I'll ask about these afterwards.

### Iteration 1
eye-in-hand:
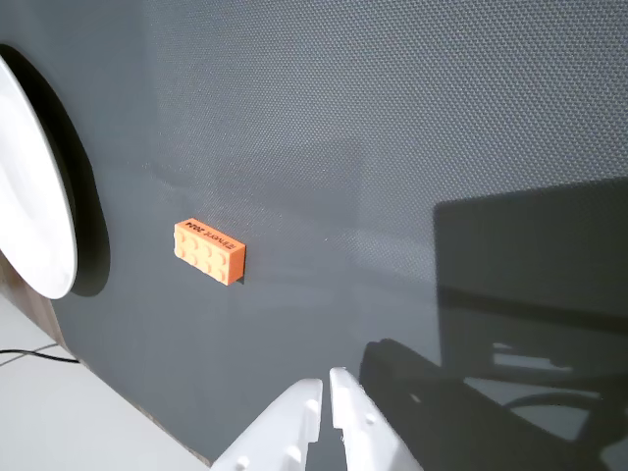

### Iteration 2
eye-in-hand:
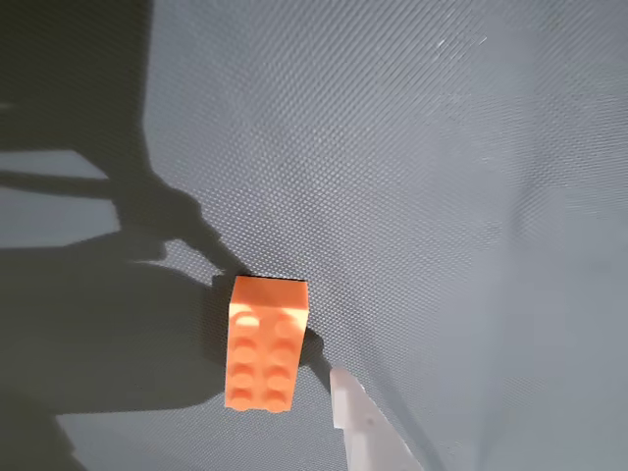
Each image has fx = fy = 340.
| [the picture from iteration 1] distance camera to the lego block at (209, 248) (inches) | 6 |
